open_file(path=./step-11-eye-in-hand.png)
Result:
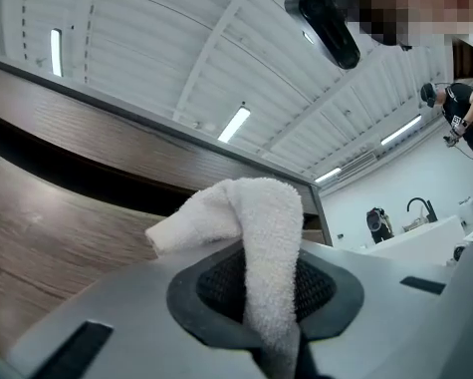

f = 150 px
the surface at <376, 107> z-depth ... 2.0 metres
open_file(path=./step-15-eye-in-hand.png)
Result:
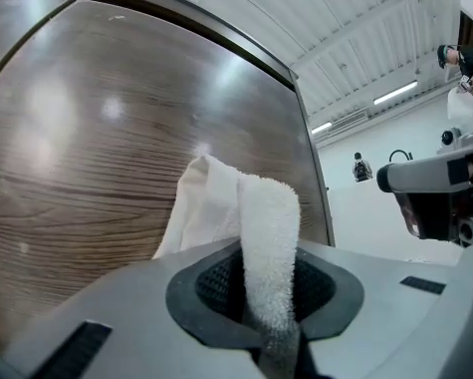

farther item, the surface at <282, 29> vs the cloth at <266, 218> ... the surface at <282, 29>
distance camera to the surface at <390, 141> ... 2.9 metres
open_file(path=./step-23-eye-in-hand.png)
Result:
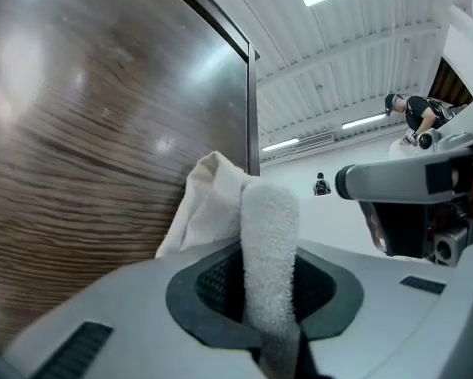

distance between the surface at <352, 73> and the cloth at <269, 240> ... 3.6 metres
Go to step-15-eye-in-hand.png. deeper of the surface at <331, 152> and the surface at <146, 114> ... the surface at <331, 152>
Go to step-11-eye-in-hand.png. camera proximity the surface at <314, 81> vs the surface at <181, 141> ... the surface at <181, 141>
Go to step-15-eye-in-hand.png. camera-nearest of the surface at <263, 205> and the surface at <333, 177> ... the surface at <263, 205>
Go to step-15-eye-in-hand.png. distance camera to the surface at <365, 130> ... 3.4 metres
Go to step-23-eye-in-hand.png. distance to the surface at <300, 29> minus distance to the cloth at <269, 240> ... 1.2 metres
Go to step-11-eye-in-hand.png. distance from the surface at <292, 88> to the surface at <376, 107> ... 2.1 metres
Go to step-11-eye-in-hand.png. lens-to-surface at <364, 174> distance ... 3.7 metres
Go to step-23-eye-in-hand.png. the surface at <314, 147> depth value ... 4.4 metres
